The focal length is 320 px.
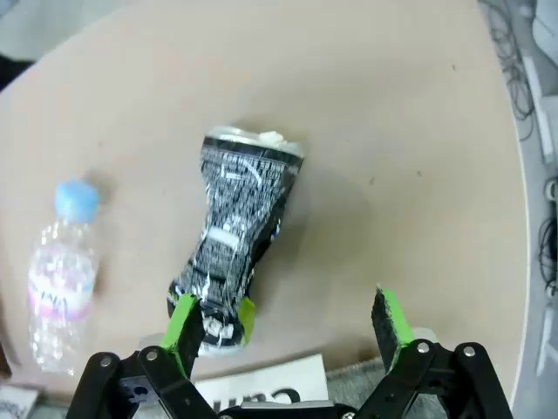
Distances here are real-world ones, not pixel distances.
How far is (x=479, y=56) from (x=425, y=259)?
161 millimetres

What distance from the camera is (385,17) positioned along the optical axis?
18.3 centimetres

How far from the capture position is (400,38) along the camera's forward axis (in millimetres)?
185

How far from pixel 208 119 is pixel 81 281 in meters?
0.147

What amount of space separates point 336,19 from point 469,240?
18.6 centimetres

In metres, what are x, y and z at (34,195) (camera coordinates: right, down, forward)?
(-0.214, -0.017, 0.218)

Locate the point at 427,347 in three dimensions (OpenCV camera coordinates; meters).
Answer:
(0.049, 0.044, 0.092)

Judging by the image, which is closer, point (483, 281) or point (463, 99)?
point (463, 99)

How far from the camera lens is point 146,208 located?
8.48 inches

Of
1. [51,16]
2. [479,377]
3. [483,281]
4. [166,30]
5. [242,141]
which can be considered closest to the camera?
[479,377]

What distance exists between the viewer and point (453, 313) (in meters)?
0.221

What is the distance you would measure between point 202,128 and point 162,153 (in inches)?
1.32

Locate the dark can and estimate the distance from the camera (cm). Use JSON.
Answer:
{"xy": [235, 236], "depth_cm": 17.1}

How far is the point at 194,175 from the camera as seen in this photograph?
20.9 centimetres

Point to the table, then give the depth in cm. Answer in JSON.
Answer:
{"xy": [391, 131], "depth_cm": 19.8}

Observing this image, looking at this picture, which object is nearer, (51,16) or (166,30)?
(166,30)

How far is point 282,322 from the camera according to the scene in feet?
0.747

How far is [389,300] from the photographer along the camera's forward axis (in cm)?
12.3

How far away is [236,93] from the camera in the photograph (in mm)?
198
